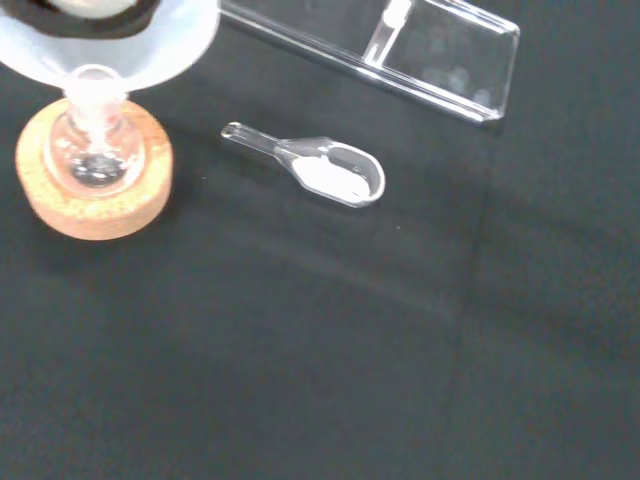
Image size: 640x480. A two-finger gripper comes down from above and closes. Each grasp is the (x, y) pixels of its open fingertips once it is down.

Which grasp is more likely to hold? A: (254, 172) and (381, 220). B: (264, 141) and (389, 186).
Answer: B

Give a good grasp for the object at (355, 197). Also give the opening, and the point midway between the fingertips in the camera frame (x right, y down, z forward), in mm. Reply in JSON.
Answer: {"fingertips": [[260, 147], [389, 197]], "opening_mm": 89, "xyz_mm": [2, -44, 392]}

